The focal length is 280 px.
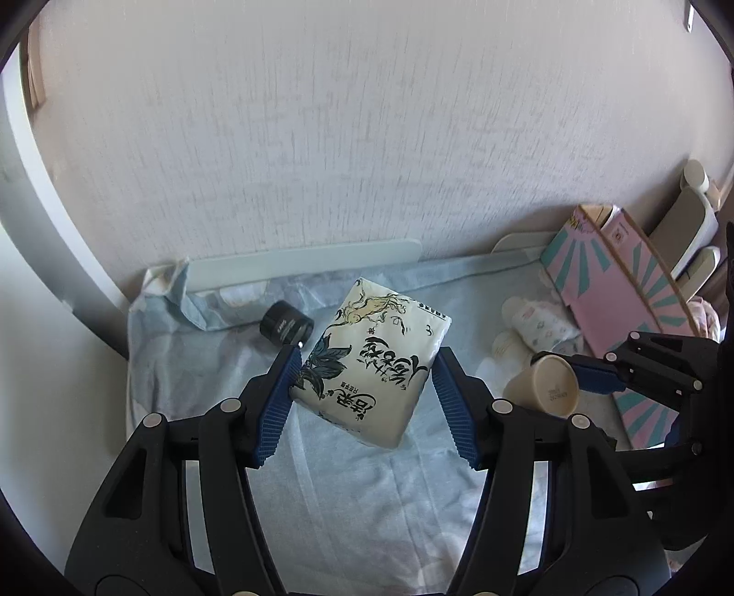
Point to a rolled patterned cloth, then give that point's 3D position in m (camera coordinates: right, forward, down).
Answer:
(542, 327), at (0.189, 0.258, 0.039)

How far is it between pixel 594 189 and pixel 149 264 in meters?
0.528

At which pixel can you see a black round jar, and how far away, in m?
(286,324), 0.243 m

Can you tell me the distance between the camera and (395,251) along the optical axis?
0.285 m

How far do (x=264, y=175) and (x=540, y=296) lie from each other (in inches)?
13.94

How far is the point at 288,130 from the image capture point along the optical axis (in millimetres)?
164

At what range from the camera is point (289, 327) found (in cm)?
24.3

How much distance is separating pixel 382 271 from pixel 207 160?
0.199m

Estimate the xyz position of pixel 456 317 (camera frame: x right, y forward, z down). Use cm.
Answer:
(10.5, 31.0, 3.1)

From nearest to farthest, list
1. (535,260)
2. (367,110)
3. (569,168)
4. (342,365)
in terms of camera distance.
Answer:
(342,365), (367,110), (569,168), (535,260)

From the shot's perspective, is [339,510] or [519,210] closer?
[339,510]

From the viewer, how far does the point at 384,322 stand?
0.113 meters

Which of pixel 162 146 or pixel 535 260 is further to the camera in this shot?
pixel 535 260

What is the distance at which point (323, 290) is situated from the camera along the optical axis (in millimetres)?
292

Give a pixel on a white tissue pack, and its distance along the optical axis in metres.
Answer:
(374, 362), 0.105 metres

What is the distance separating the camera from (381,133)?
0.595ft

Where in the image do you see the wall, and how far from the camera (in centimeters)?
[367,138], 18.4 centimeters

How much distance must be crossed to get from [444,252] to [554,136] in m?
0.182

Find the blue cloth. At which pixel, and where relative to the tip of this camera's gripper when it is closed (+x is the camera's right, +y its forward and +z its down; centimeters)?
(349, 495), offset (-1.2, 6.5, 14.0)

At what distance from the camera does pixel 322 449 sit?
0.710 ft

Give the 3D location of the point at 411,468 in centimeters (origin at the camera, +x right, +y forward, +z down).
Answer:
(4.2, 21.5, 16.0)

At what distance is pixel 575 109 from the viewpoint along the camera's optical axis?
169mm
